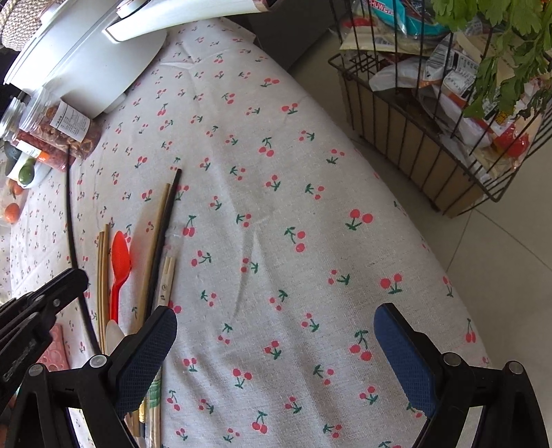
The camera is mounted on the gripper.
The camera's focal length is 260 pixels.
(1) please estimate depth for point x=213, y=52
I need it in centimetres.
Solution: 25.1 cm.
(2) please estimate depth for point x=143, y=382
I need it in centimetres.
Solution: 6.0 cm.
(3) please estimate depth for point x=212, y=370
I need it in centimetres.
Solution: 16.1 cm.
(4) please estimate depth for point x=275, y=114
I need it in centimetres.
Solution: 19.9 cm.
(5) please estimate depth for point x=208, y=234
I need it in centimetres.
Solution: 18.9 cm.
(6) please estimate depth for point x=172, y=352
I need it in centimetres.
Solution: 17.3 cm.
